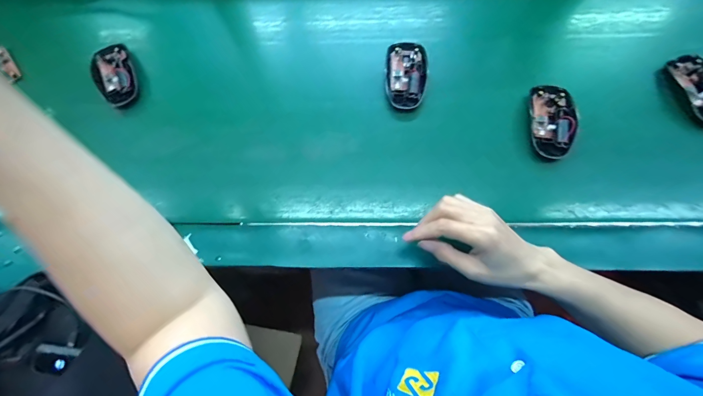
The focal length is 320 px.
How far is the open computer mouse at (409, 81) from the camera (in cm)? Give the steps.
Endpoints: (406, 42), (406, 111)
Actual span ≈ 9.9 cm
Span in the image = 111 - 42 = 69 px
Depth = focal length × actual span / span in the image = 320 × 9.9 / 69 = 45.9 cm
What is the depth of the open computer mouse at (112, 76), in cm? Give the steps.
Endpoints: (104, 47), (124, 107)
Actual span ≈ 9.3 cm
Span in the image = √((124 - 104)² + (107 - 47)²) = 63 px
Depth = focal length × actual span / span in the image = 320 × 9.3 / 63 = 47.2 cm
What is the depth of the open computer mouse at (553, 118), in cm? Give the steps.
Endpoints: (552, 85), (556, 160)
Actual span ≈ 9.9 cm
Span in the image = √((556 - 552)² + (160 - 85)²) = 75 px
Depth = focal length × actual span / span in the image = 320 × 9.9 / 75 = 42.2 cm
